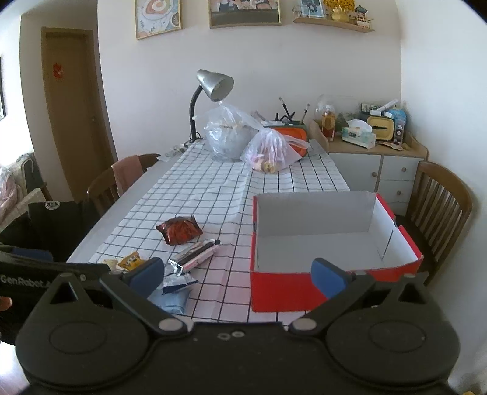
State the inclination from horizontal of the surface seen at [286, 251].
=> 1 degree
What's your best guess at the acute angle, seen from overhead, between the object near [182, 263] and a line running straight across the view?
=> 54 degrees
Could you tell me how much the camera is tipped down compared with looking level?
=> 30 degrees
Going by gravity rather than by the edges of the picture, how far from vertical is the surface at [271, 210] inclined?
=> 4 degrees
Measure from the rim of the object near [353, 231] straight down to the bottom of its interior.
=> 10.4 cm
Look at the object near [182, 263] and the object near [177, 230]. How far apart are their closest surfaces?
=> 2.6 cm
